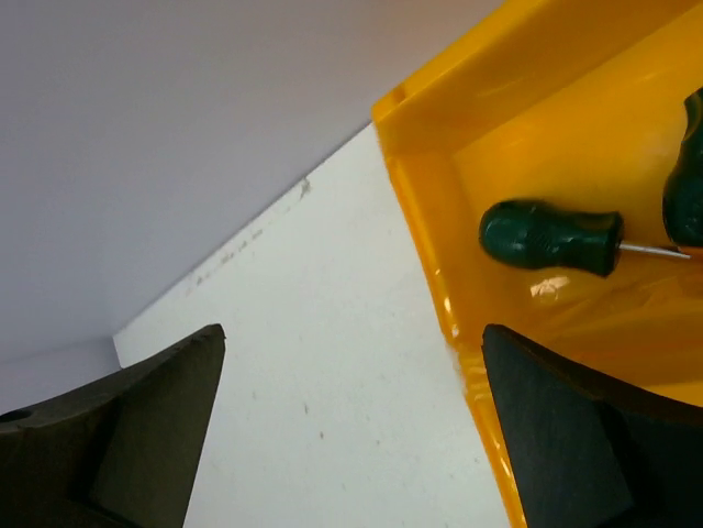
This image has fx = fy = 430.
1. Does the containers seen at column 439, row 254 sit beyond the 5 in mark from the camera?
Yes.
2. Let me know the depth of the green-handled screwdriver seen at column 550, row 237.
7.4 in.
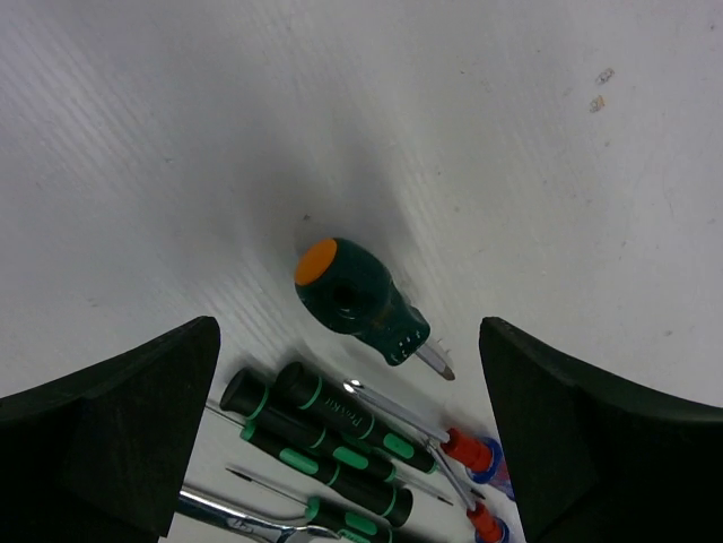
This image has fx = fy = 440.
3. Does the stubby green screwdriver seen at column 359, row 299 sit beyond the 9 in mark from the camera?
No.
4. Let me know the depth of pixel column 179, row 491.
4.8 in.
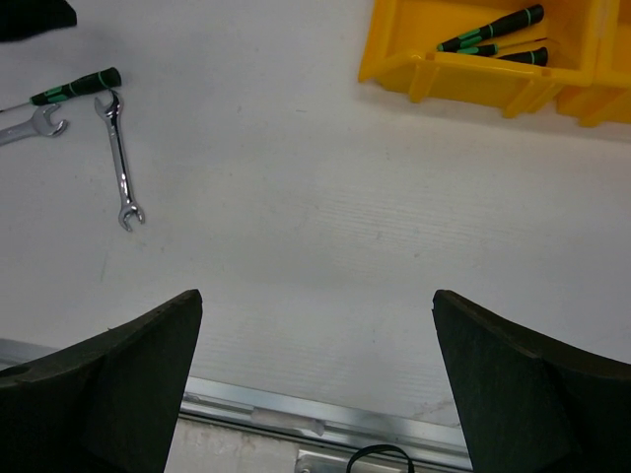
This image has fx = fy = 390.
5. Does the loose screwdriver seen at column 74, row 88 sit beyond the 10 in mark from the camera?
Yes.
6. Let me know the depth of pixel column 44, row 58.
16.2 in.
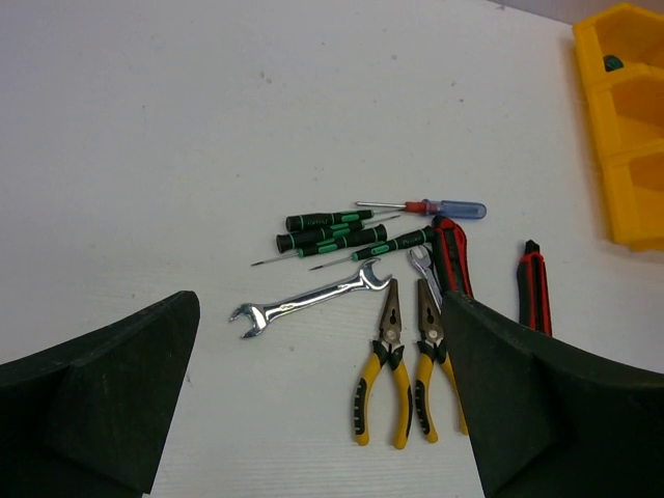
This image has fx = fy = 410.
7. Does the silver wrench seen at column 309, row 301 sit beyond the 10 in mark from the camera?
Yes.
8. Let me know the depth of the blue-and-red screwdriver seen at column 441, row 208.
18.4 in.
